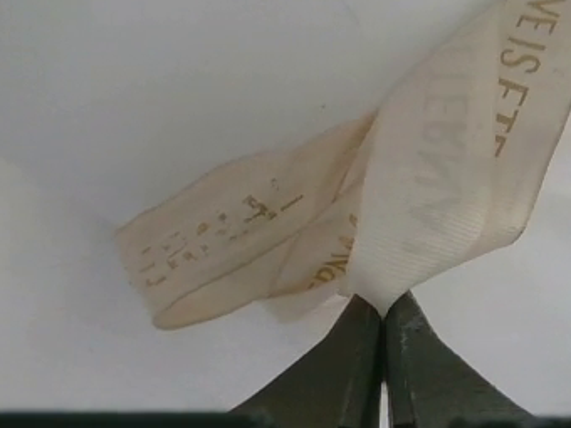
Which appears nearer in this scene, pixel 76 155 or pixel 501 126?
pixel 501 126

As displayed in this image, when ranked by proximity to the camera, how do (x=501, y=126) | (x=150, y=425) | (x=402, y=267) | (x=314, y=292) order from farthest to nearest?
(x=314, y=292) → (x=501, y=126) → (x=402, y=267) → (x=150, y=425)

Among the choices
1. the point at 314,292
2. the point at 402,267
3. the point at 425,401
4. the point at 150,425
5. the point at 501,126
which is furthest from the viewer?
the point at 314,292

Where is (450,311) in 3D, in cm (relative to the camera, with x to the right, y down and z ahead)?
(5.8, 3.4, 22.6)

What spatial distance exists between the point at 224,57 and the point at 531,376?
0.15 m

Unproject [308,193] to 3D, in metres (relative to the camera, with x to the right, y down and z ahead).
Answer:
(0.007, -0.006, 0.202)

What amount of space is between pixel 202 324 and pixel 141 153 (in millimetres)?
62

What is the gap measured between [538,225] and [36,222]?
0.17m

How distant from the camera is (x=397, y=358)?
99 mm

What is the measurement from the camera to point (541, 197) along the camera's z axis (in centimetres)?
21.1

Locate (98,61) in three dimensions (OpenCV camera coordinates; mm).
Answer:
(-56, -46, 210)

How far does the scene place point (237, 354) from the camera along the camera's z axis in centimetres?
23.8

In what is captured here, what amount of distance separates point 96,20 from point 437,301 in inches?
5.52

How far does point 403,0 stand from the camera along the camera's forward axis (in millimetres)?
196

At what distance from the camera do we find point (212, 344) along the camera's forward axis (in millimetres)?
238

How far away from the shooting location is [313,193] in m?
0.20

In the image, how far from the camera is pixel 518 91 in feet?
0.55

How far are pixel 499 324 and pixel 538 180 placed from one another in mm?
81

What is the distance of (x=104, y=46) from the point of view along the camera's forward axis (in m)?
0.21

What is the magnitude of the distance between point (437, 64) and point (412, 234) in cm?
5.8

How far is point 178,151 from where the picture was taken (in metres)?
0.22

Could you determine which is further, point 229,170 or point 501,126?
point 229,170
